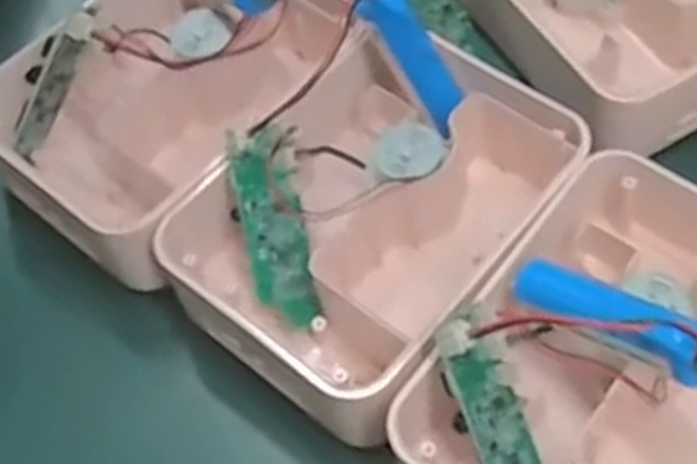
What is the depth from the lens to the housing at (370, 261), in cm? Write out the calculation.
Edge pixels: (468, 53), (246, 366)
Physical span across the line of sight ≈ 13.3 cm
Apparent span = √((468 − 246)² + (366 − 53)²) = 384 px
Focal length ≈ 1170 px
Depth = focal length × physical span / apparent span = 1170 × 13.3 / 384 = 40.5 cm
